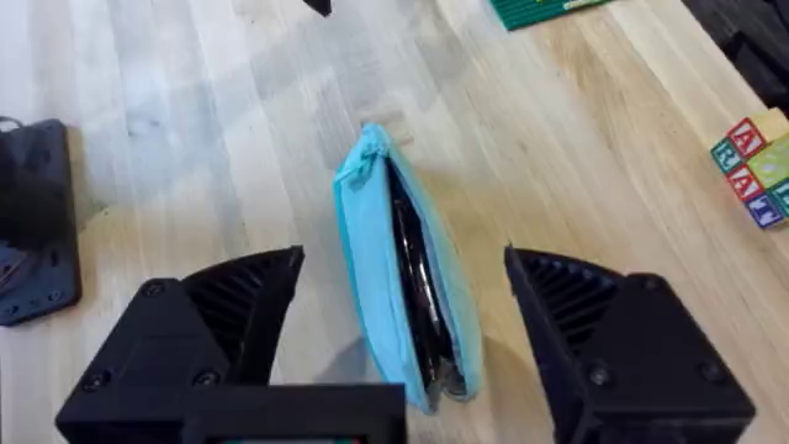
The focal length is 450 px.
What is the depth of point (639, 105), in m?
0.474
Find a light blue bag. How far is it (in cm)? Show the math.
Position in the image: (363, 202)
Opposite edges: (356, 143), (445, 391)
Size in pixels = sqrt((445 - 356)^2 + (391 - 143)^2) = 263 px
True size ≈ 21.2 cm
Depth = focal length * true size / size in pixels = 450 * 21.2 / 263 = 36.3 cm
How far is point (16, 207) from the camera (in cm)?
38.8
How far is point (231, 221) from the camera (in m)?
0.428
